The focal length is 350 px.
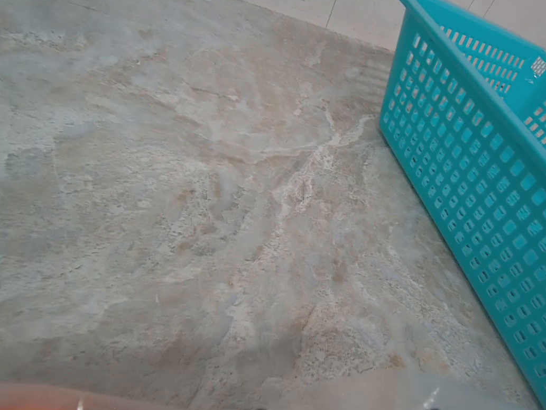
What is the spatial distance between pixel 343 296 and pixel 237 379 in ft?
0.236

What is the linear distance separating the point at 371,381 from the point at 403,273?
7.5 centimetres

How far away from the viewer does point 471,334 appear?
0.206 meters

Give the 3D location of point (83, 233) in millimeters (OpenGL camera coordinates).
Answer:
(-83, -13, -185)

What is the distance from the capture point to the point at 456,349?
7.72 inches

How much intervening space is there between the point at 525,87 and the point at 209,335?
0.423 m

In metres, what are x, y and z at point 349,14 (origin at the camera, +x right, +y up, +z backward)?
(0.103, 0.234, -0.464)

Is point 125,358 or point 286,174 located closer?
point 125,358

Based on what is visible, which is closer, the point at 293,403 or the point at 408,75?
the point at 293,403

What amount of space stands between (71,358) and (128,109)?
14.5cm

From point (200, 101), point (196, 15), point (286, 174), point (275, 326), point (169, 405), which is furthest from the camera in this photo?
point (196, 15)

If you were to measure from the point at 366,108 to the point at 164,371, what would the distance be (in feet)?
0.923

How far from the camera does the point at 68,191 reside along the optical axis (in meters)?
0.198

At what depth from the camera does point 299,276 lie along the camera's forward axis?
0.658 ft

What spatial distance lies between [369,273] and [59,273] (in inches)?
6.10

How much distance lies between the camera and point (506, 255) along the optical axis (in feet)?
0.629

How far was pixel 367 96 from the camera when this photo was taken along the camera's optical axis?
0.366m

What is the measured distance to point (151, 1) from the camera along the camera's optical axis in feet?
1.102

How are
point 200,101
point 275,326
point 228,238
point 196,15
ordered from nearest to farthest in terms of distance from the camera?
point 275,326 → point 228,238 → point 200,101 → point 196,15

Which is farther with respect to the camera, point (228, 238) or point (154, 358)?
point (228, 238)

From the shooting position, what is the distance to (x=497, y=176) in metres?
0.191

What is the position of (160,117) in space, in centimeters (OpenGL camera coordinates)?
(-6.7, 5.1, -24.9)

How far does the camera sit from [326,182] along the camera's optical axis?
0.259 meters
